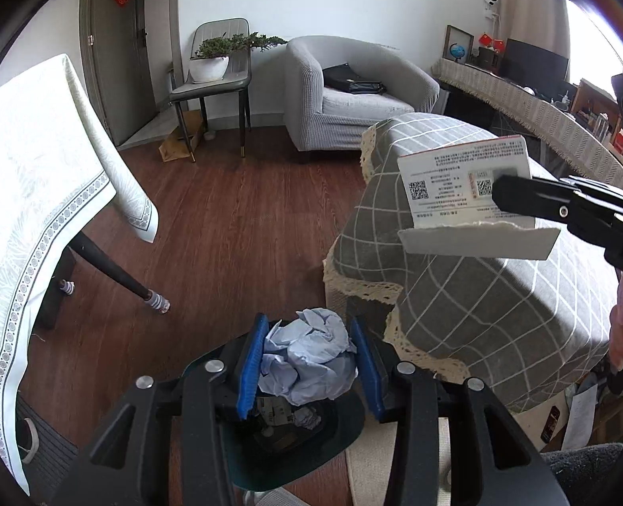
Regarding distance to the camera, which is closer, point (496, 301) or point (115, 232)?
point (496, 301)

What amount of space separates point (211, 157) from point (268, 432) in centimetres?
132.0

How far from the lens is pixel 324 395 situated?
0.293 ft

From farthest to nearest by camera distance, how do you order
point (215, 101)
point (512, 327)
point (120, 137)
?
point (120, 137)
point (215, 101)
point (512, 327)

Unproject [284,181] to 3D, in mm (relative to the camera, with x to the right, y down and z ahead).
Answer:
(-120, -326, 1073)

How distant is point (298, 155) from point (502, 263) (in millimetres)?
1238

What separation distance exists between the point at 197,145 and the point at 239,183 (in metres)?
0.581

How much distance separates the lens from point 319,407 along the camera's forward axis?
19.15 inches

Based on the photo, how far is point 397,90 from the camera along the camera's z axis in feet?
3.415

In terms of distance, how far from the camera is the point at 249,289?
2.337 ft

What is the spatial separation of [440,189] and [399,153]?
132 millimetres

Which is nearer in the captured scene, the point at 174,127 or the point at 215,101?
the point at 215,101

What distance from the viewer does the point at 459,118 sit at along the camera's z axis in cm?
125.3

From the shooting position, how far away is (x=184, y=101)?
1.301 meters

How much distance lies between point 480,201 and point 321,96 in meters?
0.989

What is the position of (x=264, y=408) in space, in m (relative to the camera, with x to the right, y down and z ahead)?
(-0.105, 0.346, 0.459)

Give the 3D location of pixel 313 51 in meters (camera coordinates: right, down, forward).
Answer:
(0.015, -1.135, 1.031)

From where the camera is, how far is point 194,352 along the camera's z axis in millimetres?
572

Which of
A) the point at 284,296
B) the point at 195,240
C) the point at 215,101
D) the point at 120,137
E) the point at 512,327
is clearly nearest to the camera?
the point at 512,327

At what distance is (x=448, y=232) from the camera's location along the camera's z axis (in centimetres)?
11.3

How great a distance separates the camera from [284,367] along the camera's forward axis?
9.3 cm

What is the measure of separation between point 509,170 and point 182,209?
42.47 inches
